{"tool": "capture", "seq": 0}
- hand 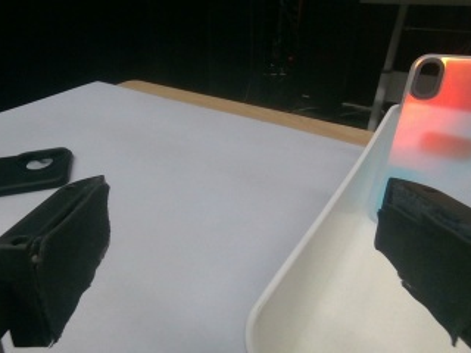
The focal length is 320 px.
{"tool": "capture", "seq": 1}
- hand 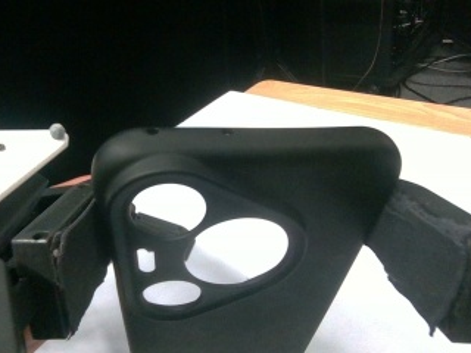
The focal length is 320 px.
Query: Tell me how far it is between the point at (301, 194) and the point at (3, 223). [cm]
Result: Around 12 cm.
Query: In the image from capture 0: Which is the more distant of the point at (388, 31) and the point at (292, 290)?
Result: The more distant is the point at (388, 31).
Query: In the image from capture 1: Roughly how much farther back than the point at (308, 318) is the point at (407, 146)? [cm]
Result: The point at (407, 146) is farther by 29 cm.
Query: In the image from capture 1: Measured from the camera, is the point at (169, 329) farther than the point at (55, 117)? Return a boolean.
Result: False
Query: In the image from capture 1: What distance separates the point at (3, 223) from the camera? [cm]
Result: Estimated at 13 cm.
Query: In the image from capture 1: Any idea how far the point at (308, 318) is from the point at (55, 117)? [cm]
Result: Looks like 102 cm.
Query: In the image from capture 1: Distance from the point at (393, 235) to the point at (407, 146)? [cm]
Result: Just about 35 cm.
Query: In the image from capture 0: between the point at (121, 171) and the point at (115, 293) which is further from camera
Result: Looks like the point at (121, 171).
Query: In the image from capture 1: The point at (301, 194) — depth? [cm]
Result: The point at (301, 194) sits about 8 cm away.
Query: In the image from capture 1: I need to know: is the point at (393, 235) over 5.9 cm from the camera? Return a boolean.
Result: True
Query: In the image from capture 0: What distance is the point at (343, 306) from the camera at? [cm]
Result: Around 23 cm.
